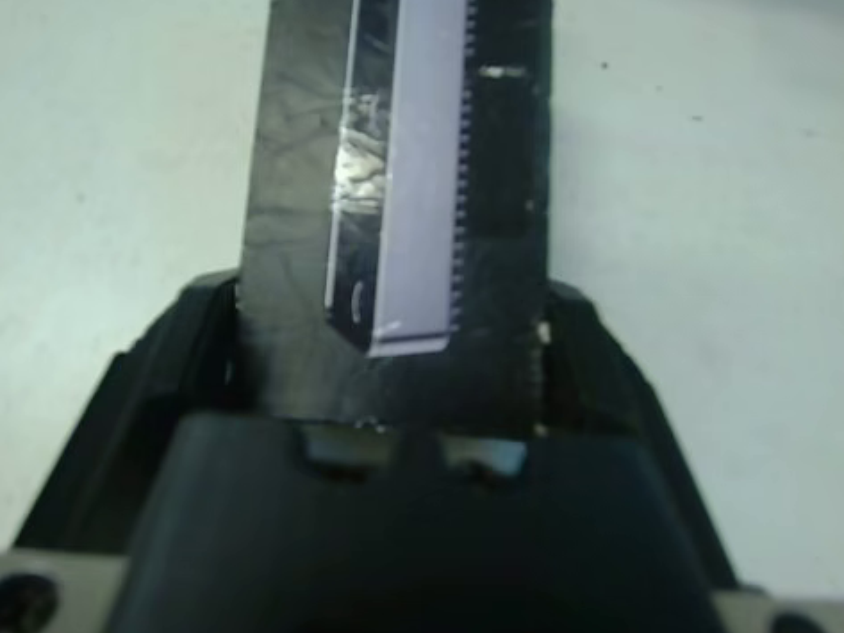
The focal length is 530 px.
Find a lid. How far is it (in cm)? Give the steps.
Pixel: (398, 150)
Endpoints: (253, 159), (549, 170)
Size in the image = √((549 - 253)² + (170 - 159)²) = 296 px
True size ≈ 5.8 cm
Depth = focal length · true size / size in the image = 530 · 5.8 / 296 = 10.4 cm
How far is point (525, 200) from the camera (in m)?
0.100
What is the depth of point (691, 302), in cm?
14.0
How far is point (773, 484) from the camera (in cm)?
12.8
